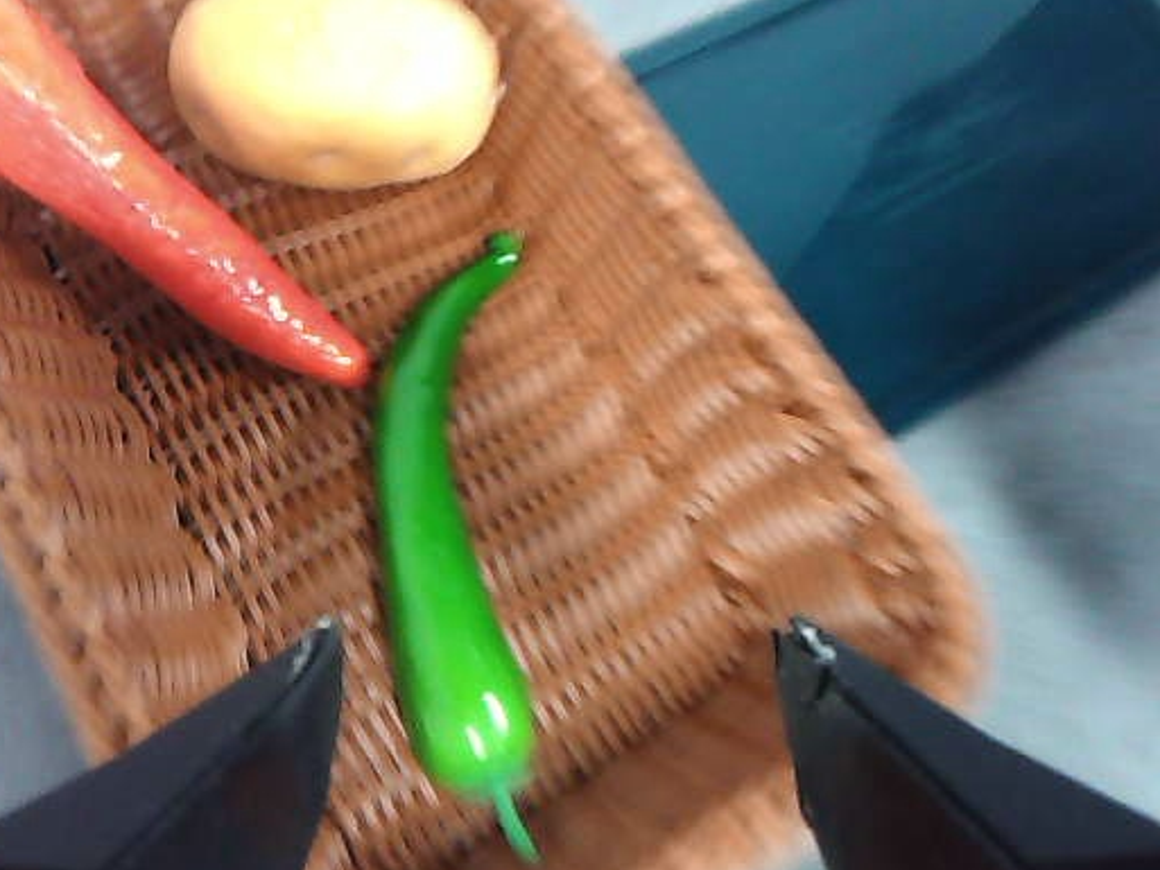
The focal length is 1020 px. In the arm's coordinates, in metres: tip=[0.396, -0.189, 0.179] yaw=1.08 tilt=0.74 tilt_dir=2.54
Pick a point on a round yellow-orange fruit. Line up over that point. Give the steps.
Round yellow-orange fruit: pixel (338, 64)
Spot straight below the gripper: (516, 747)
Offset right in the image ≈ -0.051 m
Offset up in the image ≈ 0.171 m
Image right, in the arm's axes = (cos(yaw), sin(yaw)) = (cos(1.08), sin(1.08)) = (0.471, 0.882)
Image up, in the arm's axes = (-sin(yaw), cos(yaw)) = (-0.882, 0.471)
Move = offset right × image right + offset up × image up = -0.051 × (0.471, 0.882) + 0.171 × (-0.882, 0.471) = (-0.175, 0.036) m
Target = tip + move = (0.396, -0.189) + (-0.175, 0.036) = (0.221, -0.153) m
Length of the move = √((-0.175)² + 0.036²) = 0.179 m
Lined up before moving (within 0.02 m)? 0.179 ≥ 0.02, so no
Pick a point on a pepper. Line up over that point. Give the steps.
Pepper: pixel (437, 550)
Spot straight below the gripper: (516, 747)
Offset right in the image ≈ -0.021 m
Offset up in the image ≈ 0.049 m
Image right, in the arm's axes = (cos(yaw), sin(yaw)) = (cos(1.08), sin(1.08)) = (0.471, 0.882)
Image up, in the arm's axes = (-sin(yaw), cos(yaw)) = (-0.882, 0.471)
Move = offset right × image right + offset up × image up = -0.021 × (0.471, 0.882) + 0.049 × (-0.882, 0.471) = (-0.053, 0.005) m
Target = tip + move = (0.396, -0.189) + (-0.053, 0.005) = (0.343, -0.184) m
Length of the move = √((-0.053)² + 0.005²) = 0.053 m
Lined up before moving (within 0.02 m)? 0.053 ≥ 0.02, so no
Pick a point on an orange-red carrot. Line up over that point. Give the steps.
Orange-red carrot: pixel (107, 163)
Spot straight below the gripper: (516, 747)
Offset right in the image ≈ -0.106 m
Offset up in the image ≈ 0.139 m
Image right, in the arm's axes = (cos(yaw), sin(yaw)) = (cos(1.08), sin(1.08)) = (0.471, 0.882)
Image up, in the arm's axes = (-sin(yaw), cos(yaw)) = (-0.882, 0.471)
Move = offset right × image right + offset up × image up = -0.106 × (0.471, 0.882) + 0.139 × (-0.882, 0.471) = (-0.173, -0.028) m
Target = tip + move = (0.396, -0.189) + (-0.173, -0.028) = (0.223, -0.217) m
Length of the move = √((-0.173)² + (-0.028)²) = 0.175 m
Lined up before moving (within 0.02 m)? 0.175 ≥ 0.02, so no
